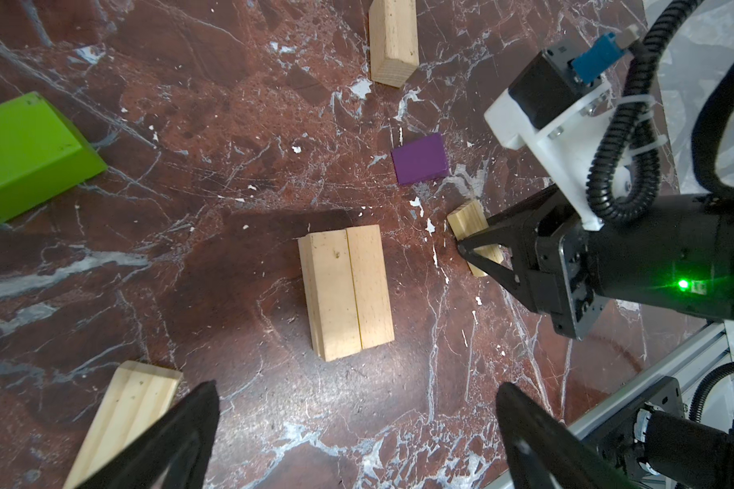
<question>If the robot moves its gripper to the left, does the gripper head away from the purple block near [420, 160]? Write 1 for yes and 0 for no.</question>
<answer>1</answer>
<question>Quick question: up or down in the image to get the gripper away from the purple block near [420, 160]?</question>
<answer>down</answer>
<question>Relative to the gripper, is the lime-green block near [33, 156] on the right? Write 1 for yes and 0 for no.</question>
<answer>0</answer>
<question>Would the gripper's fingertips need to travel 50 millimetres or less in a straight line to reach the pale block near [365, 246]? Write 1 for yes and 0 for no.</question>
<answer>0</answer>
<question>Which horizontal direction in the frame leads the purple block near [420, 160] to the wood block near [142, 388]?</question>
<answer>left</answer>
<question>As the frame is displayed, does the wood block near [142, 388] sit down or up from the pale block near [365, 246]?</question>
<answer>down</answer>
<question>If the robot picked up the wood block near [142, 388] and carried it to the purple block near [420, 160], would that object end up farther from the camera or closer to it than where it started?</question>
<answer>farther</answer>
